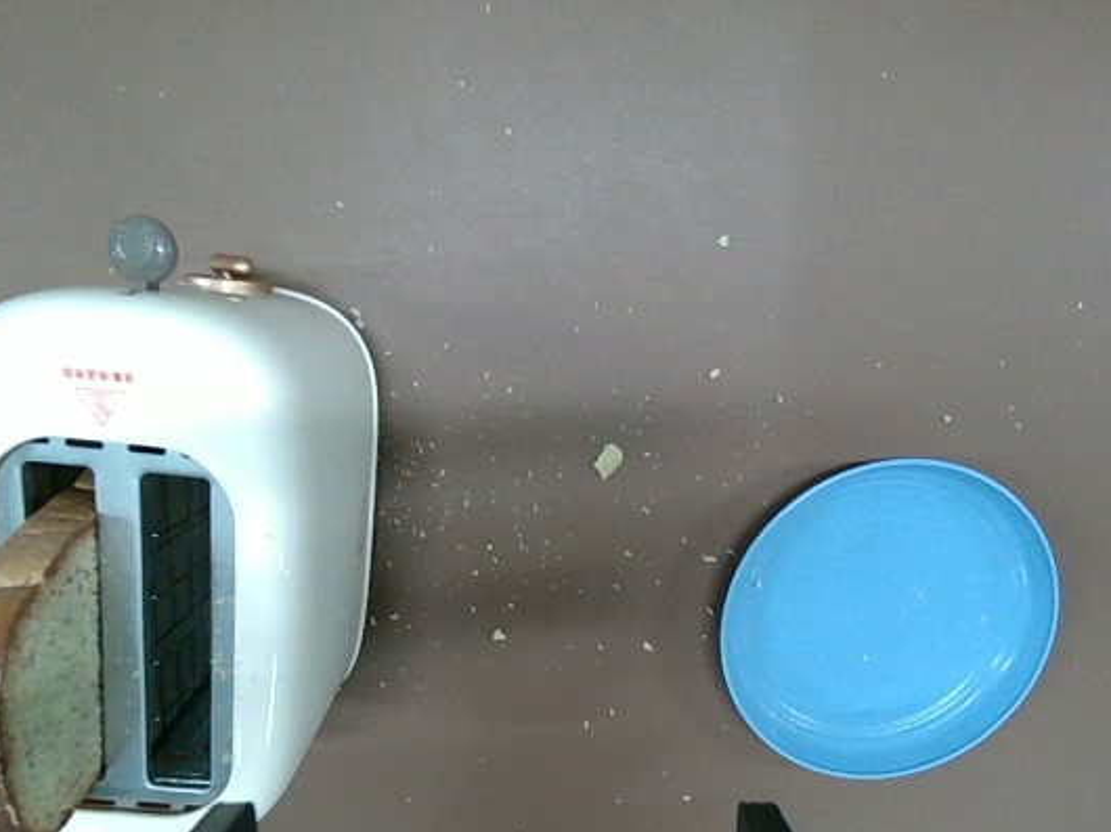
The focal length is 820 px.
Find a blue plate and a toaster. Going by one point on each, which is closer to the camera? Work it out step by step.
Blue plate: pixel (891, 612), depth ≈ 48.3 cm
Toaster: pixel (212, 397), depth ≈ 28.1 cm
Comparison: 28.1 < 48.3
Closer: toaster
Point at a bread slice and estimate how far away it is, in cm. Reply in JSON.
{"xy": [15, 661], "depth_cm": 24.8}
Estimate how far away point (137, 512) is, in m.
0.294
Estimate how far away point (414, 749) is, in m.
0.500
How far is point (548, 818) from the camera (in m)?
0.517
